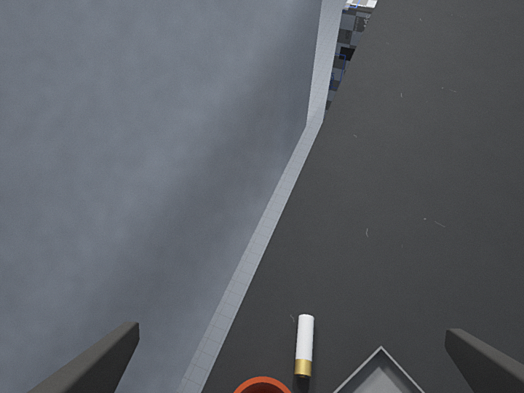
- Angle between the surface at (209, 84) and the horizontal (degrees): 90
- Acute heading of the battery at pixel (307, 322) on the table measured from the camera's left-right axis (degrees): 82
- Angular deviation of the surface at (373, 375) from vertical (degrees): 90
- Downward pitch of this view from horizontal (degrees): 52
